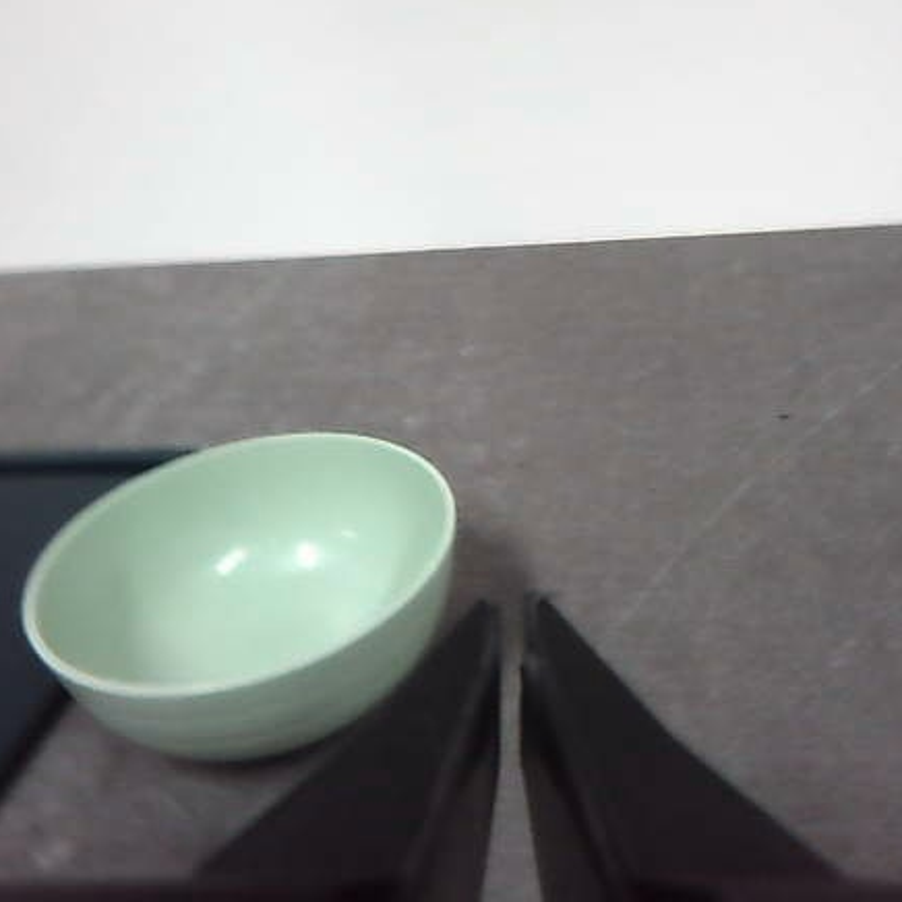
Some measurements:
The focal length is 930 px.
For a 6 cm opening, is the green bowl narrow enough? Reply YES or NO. NO
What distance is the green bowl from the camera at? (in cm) 36.6 cm
